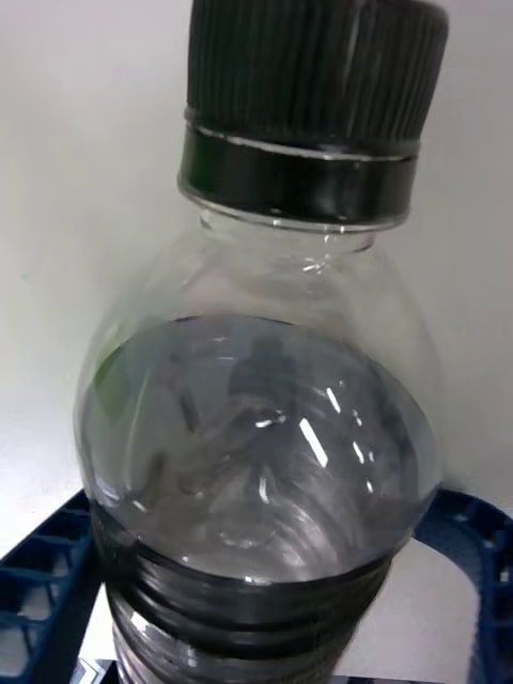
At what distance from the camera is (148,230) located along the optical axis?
114 millimetres

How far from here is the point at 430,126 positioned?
7.8 cm

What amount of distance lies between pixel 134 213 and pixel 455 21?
8.2 centimetres

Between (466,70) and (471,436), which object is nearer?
(466,70)

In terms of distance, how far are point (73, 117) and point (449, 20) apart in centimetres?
8.7

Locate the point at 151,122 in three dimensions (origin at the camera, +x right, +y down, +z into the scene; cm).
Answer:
(-2.4, -5.3, 10.0)

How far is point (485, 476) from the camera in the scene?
0.113 meters

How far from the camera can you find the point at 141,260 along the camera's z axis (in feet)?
0.387

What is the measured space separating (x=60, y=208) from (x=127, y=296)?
33 millimetres

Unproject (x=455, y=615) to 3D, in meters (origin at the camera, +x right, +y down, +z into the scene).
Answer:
(0.073, 0.097, 0.150)

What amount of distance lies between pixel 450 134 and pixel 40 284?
129 millimetres

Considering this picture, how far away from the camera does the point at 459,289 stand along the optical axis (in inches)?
3.63

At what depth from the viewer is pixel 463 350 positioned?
99 mm

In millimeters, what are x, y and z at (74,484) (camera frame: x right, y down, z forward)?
(-87, 69, 205)

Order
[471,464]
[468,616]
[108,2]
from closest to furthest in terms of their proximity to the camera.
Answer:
[108,2] < [471,464] < [468,616]

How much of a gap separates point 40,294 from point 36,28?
0.078 metres

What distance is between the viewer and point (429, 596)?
14.9cm

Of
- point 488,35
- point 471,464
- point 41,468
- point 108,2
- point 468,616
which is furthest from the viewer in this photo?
point 41,468

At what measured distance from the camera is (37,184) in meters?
0.122

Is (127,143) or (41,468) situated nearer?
(127,143)

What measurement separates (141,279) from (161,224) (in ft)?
0.056

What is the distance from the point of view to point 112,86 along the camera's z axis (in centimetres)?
9.9

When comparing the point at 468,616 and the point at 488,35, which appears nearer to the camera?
the point at 488,35
